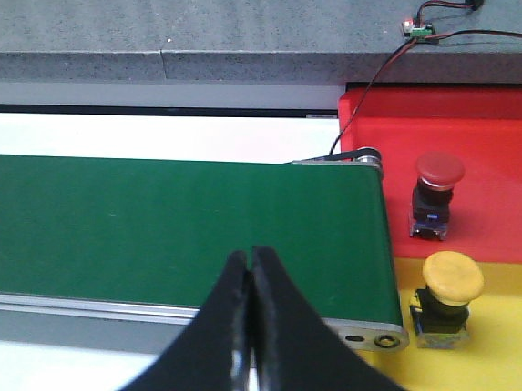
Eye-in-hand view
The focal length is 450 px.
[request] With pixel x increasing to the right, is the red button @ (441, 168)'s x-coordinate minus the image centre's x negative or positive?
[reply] positive
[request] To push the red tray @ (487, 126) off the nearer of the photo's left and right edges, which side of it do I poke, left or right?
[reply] left
